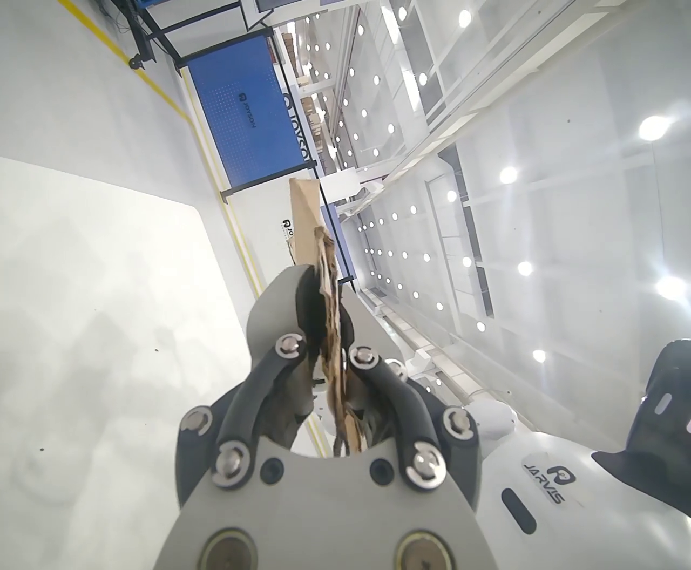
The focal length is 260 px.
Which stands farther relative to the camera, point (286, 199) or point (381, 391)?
point (286, 199)

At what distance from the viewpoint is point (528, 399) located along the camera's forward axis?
4.816 m

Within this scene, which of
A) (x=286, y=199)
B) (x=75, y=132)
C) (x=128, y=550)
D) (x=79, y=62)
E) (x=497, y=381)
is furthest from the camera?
(x=497, y=381)

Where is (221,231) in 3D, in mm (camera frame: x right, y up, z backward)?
(-1099, 583, -2598)

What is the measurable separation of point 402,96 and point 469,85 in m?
1.575

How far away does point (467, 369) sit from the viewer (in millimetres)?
6156

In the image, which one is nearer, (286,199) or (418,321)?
(286,199)

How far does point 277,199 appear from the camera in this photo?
2947mm

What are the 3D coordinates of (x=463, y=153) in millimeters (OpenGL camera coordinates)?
(2461, 2505, -4628)

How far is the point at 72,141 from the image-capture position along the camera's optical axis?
1025mm

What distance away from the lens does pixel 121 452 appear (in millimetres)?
270

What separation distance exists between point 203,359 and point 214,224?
227.5 cm

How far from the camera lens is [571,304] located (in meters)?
3.685

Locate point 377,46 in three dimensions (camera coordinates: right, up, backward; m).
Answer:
(0.954, 4.878, -4.917)

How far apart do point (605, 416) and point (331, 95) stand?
8.606 meters

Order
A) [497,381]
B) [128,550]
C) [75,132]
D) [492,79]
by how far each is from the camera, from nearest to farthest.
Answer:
[128,550] → [75,132] → [492,79] → [497,381]

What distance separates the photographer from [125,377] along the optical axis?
31.0cm

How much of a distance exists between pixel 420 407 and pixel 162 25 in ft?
11.694

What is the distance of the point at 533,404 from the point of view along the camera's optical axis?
15.528ft

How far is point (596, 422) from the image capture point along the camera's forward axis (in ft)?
12.141

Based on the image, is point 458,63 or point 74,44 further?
point 458,63

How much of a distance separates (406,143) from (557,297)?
4.189 meters

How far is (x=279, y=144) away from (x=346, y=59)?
4.430 meters
